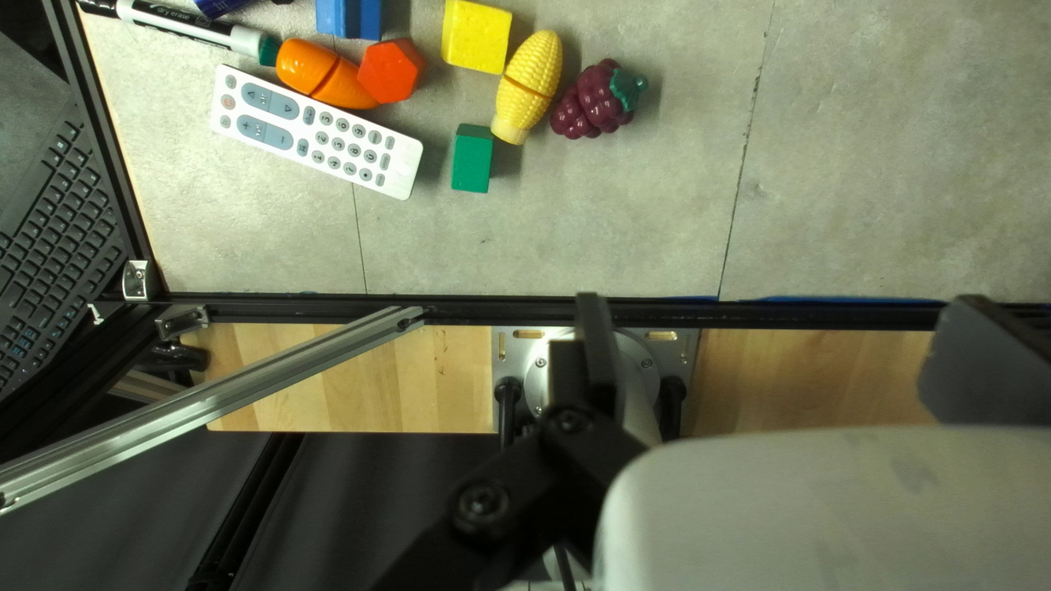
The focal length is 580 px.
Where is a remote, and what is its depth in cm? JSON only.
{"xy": [282, 122], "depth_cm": 41.8}
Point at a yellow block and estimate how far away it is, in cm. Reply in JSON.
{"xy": [476, 25], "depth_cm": 38.2}
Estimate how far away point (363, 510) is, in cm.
102.7
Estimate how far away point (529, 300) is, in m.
0.511
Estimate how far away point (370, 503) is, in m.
1.041
